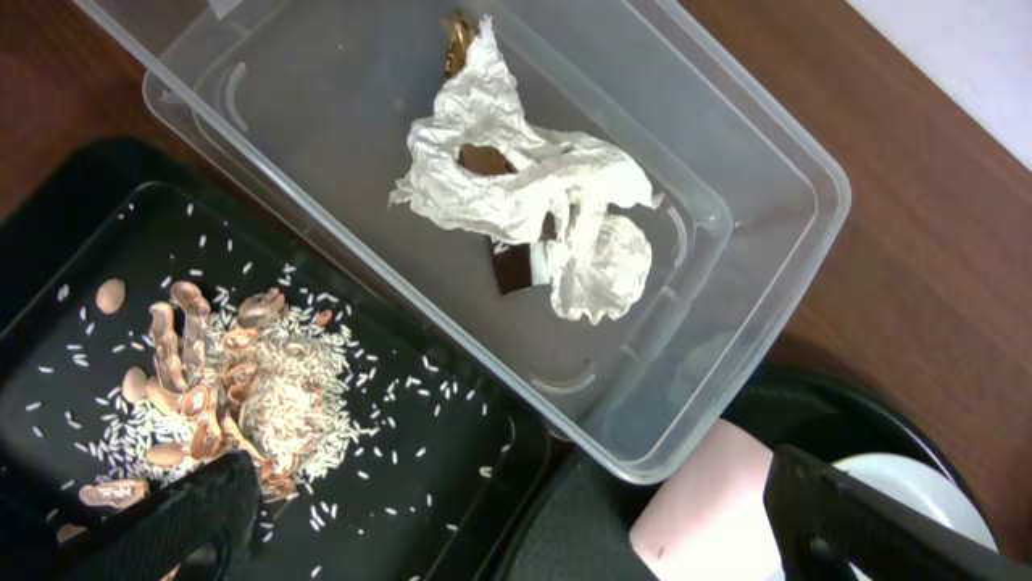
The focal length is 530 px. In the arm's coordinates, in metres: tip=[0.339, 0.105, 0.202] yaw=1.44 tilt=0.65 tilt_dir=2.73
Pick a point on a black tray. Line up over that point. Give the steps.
Black tray: pixel (102, 228)
Where the gripper would land: (437, 409)
Offset right in the image ≈ -0.178 m
Offset up in the image ≈ 0.092 m
Image right, in the arm's axes = (cos(yaw), sin(yaw)) = (cos(1.44), sin(1.44)) = (0.130, 0.991)
Image up, in the arm's axes = (-sin(yaw), cos(yaw)) = (-0.991, 0.130)
Move = offset right × image right + offset up × image up = -0.178 × (0.130, 0.991) + 0.092 × (-0.991, 0.130) = (-0.114, -0.164) m
Target = tip + move = (0.339, 0.105) + (-0.114, -0.164) = (0.225, -0.059) m
Distance to move = √((-0.114)² + (-0.164)²) = 0.200 m
Lined up before moving (within 0.02 m)? 0.200 ≥ 0.02, so no
